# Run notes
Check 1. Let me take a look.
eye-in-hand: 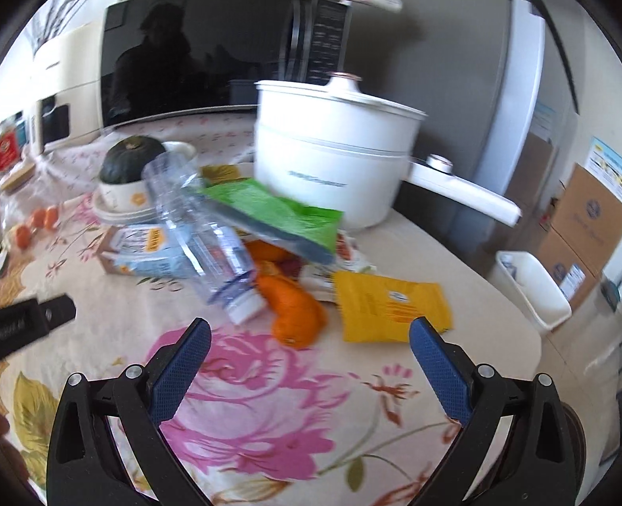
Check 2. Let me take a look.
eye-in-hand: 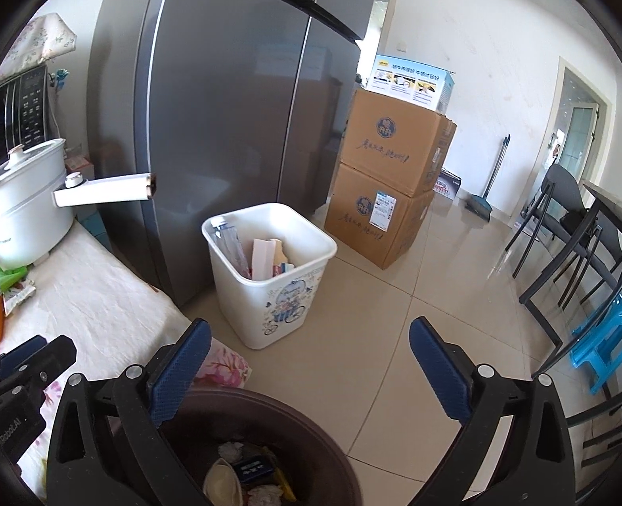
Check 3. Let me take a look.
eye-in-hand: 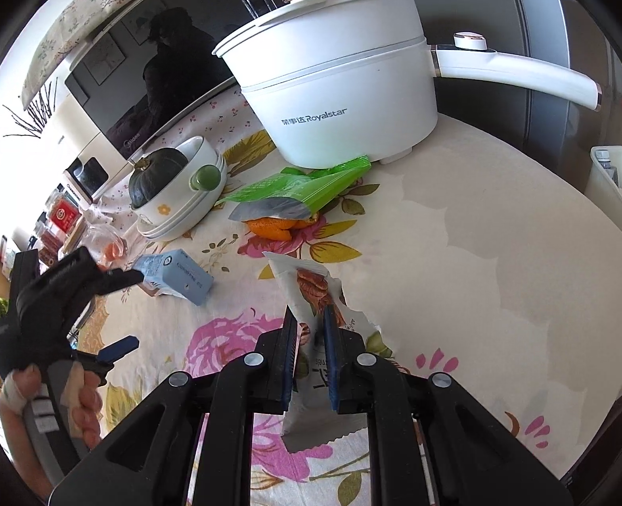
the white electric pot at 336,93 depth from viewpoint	171 mm.
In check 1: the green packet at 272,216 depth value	226 mm.
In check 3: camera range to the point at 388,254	178 mm.
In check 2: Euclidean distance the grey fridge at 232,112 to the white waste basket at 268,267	361 mm.
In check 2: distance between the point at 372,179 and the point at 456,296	588 mm.
